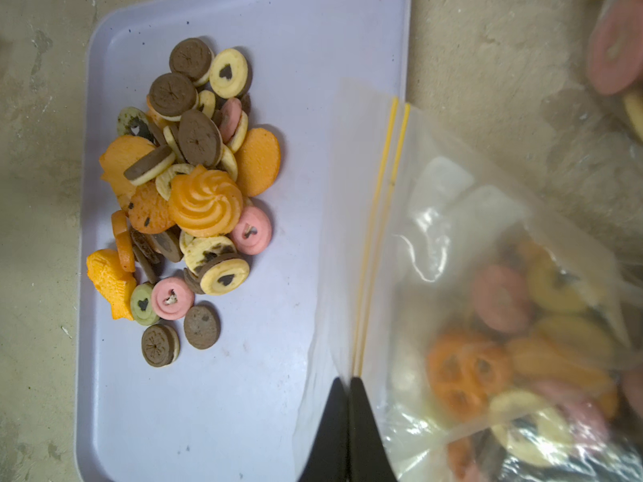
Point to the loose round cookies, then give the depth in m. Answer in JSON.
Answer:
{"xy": [195, 187], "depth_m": 0.164}

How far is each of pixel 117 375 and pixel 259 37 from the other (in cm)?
28.3

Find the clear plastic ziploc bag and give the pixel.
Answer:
(482, 251)

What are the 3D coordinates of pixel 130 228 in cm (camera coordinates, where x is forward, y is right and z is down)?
(22.2, -14.6, -0.9)

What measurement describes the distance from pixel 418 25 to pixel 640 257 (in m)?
0.159

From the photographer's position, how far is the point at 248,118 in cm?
19.5

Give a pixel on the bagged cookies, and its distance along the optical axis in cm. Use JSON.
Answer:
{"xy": [503, 354], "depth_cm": 12.4}

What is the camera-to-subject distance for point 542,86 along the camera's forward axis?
0.418ft

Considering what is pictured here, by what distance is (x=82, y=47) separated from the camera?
275 millimetres

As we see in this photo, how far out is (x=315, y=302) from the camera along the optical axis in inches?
6.94

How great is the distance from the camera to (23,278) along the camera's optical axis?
12.48 inches

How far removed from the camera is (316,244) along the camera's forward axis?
0.175m

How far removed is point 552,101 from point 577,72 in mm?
16

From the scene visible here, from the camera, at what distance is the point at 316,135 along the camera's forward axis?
17.4 cm

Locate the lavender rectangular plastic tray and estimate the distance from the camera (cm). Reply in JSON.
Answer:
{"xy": [232, 396], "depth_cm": 20.4}

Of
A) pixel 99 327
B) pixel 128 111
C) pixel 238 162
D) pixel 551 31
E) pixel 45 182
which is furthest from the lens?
pixel 45 182

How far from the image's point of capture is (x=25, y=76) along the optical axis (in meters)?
0.312

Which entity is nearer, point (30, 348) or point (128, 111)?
point (128, 111)

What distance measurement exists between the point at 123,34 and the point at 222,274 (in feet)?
0.734

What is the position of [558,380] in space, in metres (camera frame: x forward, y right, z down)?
(0.111, 0.105, 0.058)

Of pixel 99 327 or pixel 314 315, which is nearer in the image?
pixel 314 315
